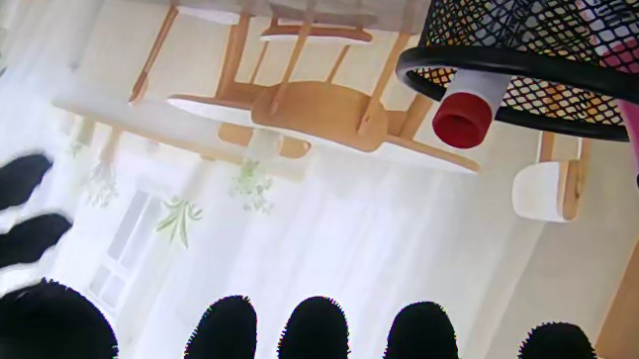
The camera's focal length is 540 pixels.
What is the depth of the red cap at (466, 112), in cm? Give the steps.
Real size ≈ 1.4 cm
Edges: (450, 144), (475, 95)
Size in pixels = √((475 − 450)² + (144 − 95)²) = 55 px
Depth = focal length × real size ÷ size in pixels = 540 × 1.4 ÷ 55 = 13.7 cm
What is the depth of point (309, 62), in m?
0.576
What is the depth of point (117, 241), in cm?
69.0
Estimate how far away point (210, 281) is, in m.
0.577
